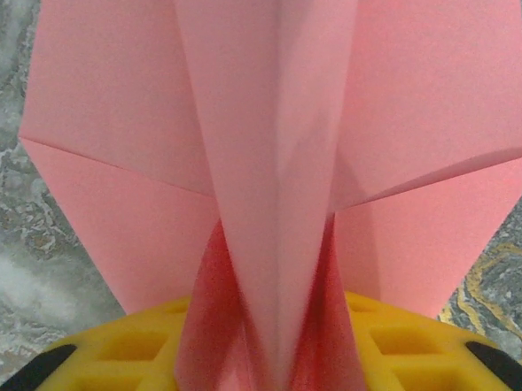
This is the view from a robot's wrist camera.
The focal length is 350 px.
For the fingertips to be even with the plane at pixel (276, 143), the arm must advance 0.6 centimetres.
The up/down offset of the plane at pixel (276, 143) from the tool axis, in the gripper frame, is 4.5 centimetres up.
